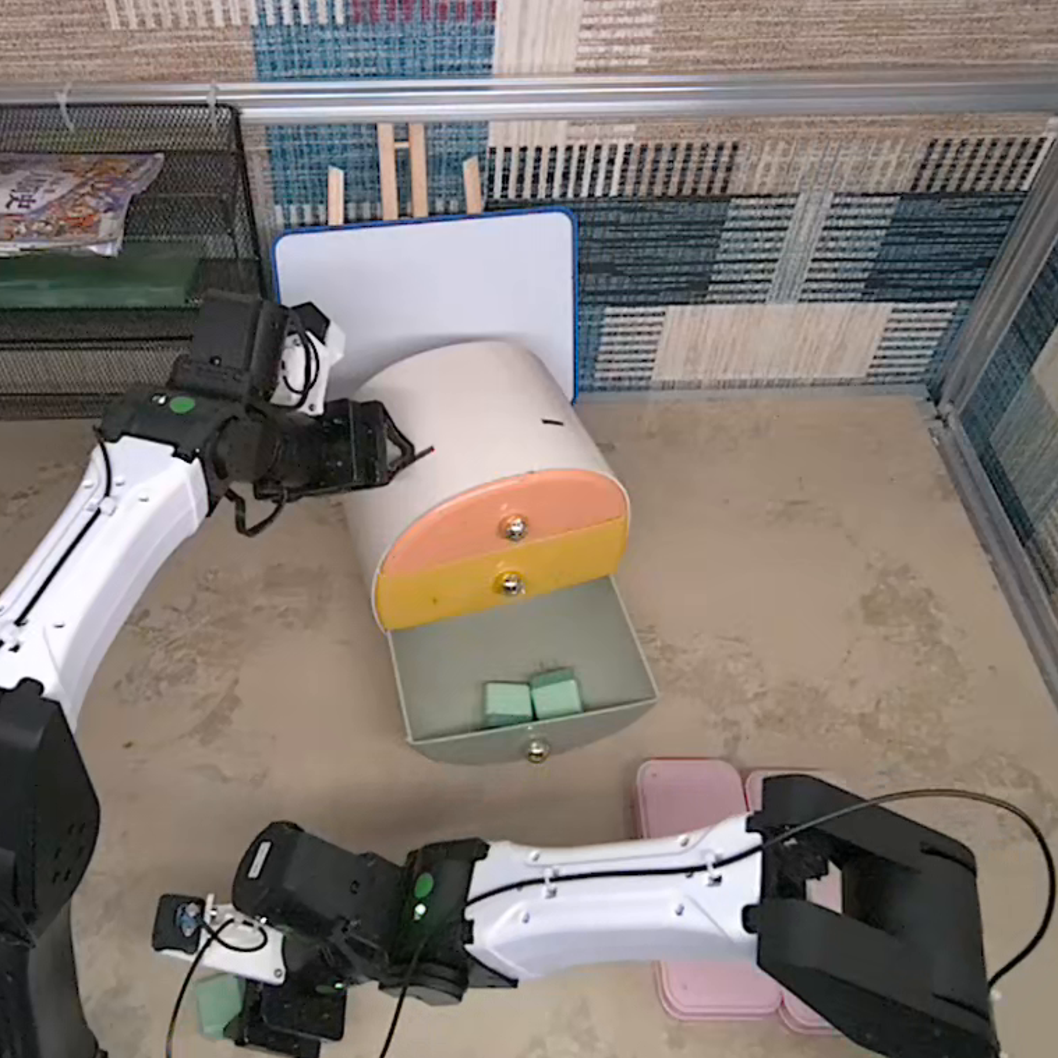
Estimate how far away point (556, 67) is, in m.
0.961
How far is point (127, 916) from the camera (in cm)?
86.9
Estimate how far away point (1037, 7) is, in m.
0.924
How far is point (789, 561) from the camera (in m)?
1.099
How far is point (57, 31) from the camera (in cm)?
91.5
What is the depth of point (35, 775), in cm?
48.1
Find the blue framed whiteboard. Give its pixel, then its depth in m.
(509, 279), 1.069 m
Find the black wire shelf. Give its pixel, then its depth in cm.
(77, 254), 82.9 cm
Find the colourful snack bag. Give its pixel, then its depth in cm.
(52, 202), 85.5 cm
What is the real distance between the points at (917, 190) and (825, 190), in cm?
9.3
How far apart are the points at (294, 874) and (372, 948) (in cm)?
6.7
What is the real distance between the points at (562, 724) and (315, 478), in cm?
31.2
